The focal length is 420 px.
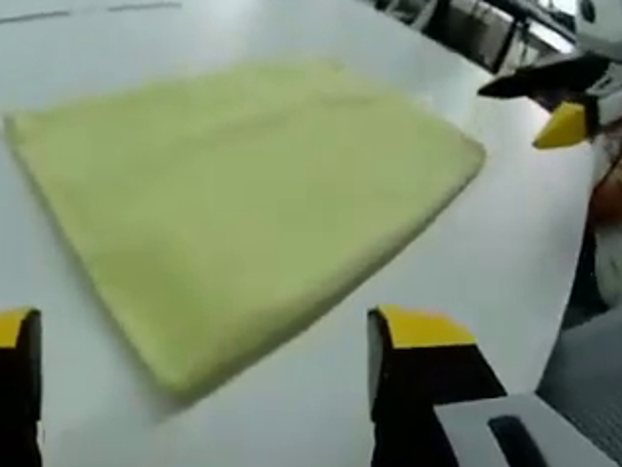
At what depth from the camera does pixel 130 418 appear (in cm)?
14.7

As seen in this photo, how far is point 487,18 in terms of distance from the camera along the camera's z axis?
2.041 meters

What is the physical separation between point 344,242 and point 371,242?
0.020m

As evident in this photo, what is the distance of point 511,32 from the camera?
162.2 cm

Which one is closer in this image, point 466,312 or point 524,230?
point 466,312

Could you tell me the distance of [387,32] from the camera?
2.166 ft

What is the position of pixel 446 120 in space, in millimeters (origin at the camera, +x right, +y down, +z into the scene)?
(159, -118, 449)

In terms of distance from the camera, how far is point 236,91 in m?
0.343

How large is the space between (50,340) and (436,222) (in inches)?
10.24

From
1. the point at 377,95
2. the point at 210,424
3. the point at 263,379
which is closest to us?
the point at 210,424

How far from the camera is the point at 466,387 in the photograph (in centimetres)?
8.4

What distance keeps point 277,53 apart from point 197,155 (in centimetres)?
23.2

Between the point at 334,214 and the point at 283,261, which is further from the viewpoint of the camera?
the point at 334,214

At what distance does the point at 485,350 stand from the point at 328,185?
0.516ft

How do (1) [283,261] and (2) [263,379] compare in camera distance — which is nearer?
(2) [263,379]

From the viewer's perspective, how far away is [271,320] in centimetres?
20.3

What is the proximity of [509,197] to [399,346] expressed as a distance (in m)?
0.322

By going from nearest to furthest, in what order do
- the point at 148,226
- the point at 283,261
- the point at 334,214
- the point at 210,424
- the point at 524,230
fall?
the point at 210,424
the point at 148,226
the point at 283,261
the point at 334,214
the point at 524,230

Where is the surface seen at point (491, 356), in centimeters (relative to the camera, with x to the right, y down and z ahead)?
(11.3, 7.9, 23.2)

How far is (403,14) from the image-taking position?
247.6 cm

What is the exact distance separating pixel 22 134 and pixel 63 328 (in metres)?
0.149

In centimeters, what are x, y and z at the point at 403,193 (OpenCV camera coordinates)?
(7.2, -2.8, 31.9)

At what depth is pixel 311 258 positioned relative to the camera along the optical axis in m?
0.241
